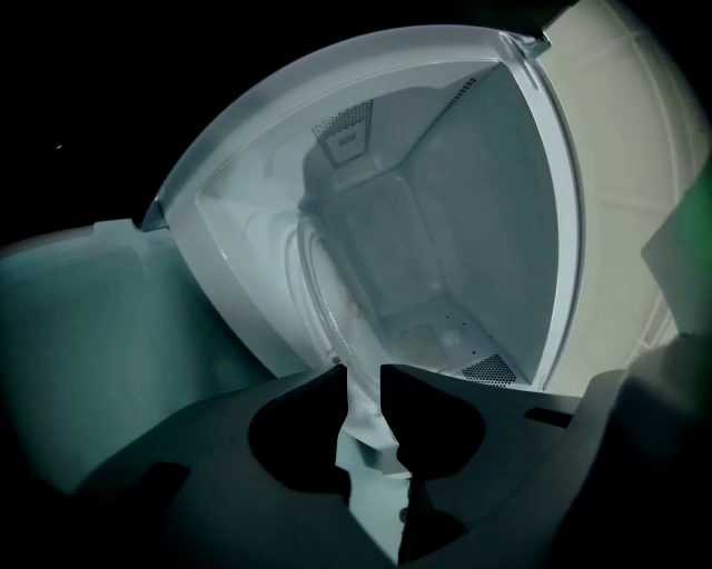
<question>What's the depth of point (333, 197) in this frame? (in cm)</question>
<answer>Approximately 27.9 centimeters.</answer>
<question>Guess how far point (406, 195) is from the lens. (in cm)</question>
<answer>Approximately 28.5 centimeters.</answer>
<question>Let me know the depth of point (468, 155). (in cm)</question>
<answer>Approximately 12.8 centimeters.</answer>
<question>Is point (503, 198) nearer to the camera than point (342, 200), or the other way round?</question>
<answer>Point (503, 198).</answer>
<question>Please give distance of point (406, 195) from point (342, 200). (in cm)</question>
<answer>Approximately 11.9 centimeters.</answer>
